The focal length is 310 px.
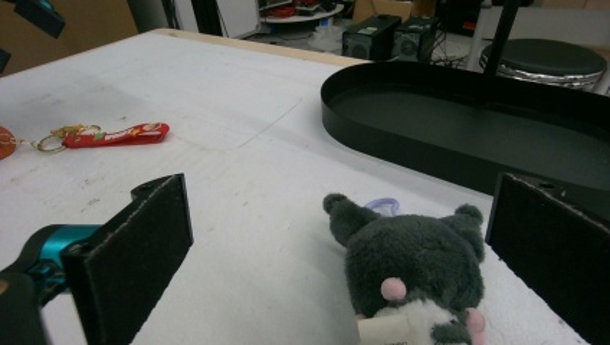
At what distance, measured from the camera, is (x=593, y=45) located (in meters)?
1.42

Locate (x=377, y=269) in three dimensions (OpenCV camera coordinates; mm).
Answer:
(32, 42, 135)

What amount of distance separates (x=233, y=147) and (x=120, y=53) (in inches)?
16.10

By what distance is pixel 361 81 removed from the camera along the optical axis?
0.37 metres

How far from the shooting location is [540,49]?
94.6 cm

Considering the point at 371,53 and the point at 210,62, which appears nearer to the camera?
the point at 210,62

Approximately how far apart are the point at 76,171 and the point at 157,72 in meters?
0.24

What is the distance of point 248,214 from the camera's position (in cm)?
23.2

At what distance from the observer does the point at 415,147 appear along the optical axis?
248mm

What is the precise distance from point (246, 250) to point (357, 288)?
0.09 metres

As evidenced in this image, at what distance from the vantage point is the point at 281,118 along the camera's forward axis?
13.38 inches

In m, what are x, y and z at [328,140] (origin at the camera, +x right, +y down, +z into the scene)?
(0.023, -0.031, 0.303)

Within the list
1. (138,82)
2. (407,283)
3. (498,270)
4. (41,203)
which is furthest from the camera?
(138,82)

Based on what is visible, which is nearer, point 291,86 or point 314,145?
point 314,145

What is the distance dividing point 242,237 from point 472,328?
14.5 centimetres

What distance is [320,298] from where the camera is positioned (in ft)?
0.59

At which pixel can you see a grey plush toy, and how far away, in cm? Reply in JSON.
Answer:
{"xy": [406, 278], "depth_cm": 12.9}

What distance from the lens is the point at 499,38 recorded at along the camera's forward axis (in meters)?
0.29
